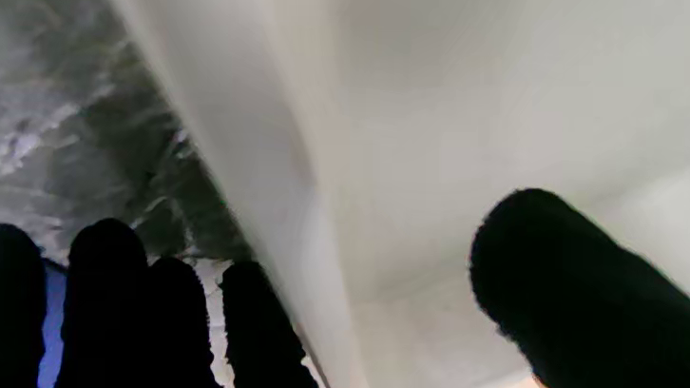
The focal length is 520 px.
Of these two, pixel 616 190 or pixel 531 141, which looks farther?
pixel 616 190

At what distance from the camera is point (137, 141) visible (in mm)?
96

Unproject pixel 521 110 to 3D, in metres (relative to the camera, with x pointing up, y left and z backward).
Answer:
(0.020, -0.042, -0.139)

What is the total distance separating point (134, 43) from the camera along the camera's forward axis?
0.08 metres

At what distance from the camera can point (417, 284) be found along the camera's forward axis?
0.632ft

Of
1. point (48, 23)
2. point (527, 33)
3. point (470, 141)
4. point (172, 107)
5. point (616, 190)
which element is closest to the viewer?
point (48, 23)

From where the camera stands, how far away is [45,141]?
0.285 ft

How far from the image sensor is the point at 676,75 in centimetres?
15.6

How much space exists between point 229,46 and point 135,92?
19 millimetres

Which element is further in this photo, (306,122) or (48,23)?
(306,122)

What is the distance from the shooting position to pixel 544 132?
0.495ft

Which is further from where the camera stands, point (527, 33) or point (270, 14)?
point (527, 33)

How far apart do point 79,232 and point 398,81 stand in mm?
76

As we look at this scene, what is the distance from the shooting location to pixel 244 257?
139mm

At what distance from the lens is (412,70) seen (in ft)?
0.37

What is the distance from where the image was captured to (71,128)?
88 millimetres

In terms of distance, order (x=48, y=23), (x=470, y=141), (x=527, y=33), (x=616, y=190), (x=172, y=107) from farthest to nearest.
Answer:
(x=616, y=190), (x=470, y=141), (x=527, y=33), (x=172, y=107), (x=48, y=23)

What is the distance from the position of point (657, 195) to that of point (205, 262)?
0.17 meters

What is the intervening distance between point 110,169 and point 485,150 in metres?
0.10

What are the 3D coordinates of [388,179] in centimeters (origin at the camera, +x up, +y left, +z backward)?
(0.4, -1.0, -13.8)

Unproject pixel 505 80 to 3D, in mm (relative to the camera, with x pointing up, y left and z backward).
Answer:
(25, -35, -127)

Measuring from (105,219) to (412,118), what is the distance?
7.2 centimetres

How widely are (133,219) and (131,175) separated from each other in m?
0.01
